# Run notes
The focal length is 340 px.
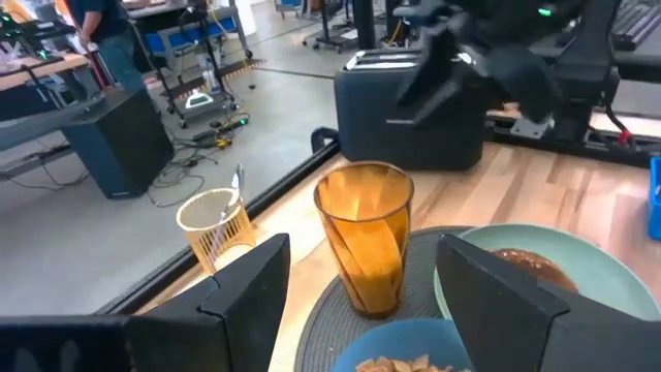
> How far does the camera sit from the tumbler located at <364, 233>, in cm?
28cm
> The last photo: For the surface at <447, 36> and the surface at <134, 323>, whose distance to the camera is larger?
the surface at <447, 36>
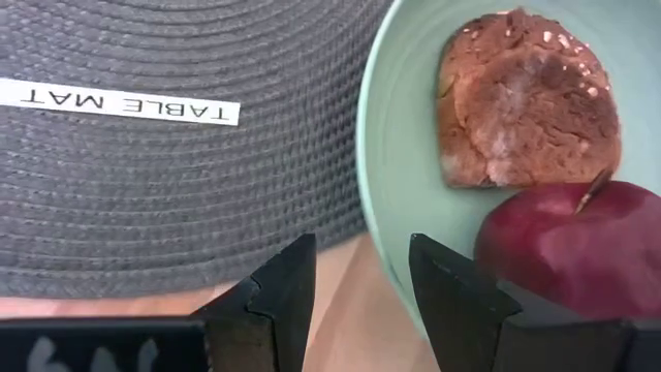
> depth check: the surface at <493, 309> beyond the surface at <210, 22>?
no
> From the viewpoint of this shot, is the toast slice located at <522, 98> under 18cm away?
yes
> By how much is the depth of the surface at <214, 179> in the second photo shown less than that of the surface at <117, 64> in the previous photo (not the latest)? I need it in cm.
255cm
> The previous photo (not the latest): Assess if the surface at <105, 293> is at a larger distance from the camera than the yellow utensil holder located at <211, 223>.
yes
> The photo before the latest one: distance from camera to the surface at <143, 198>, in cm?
227cm
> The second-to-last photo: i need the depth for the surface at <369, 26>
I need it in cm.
263cm
